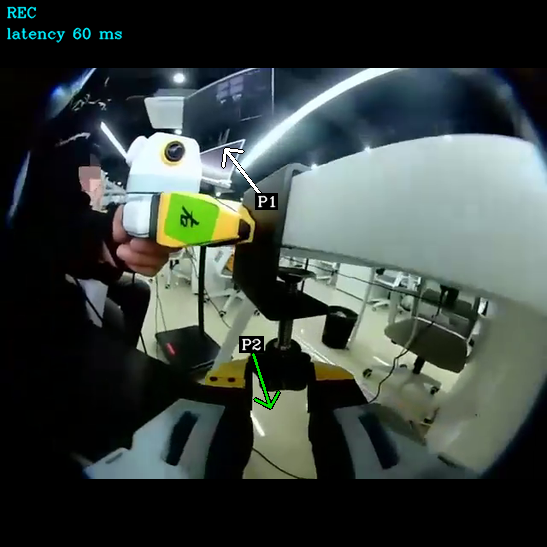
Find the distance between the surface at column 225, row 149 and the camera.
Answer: Its depth is about 678 millimeters.
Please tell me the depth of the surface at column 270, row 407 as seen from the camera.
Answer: Depth: 681 millimeters.
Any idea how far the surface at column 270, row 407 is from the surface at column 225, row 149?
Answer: Just about 1236 millimeters.
